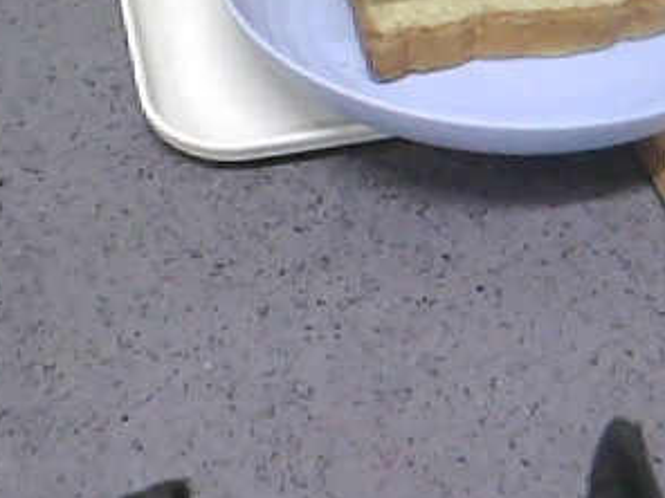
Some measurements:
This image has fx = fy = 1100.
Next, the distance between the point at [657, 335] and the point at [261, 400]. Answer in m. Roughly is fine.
Close to 0.13m.
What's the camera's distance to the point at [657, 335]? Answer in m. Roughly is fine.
I'd estimate 0.36m.
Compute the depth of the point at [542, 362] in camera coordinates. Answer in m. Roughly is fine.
It's roughly 0.36m from the lens.
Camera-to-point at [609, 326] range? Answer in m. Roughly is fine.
Depth: 0.37m.
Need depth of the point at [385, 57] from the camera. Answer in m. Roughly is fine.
Close to 0.41m.
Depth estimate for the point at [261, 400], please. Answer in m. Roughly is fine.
The depth is 0.35m.
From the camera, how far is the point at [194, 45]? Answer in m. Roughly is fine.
Somewhere near 0.45m.
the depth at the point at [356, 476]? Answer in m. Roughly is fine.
Depth: 0.33m.
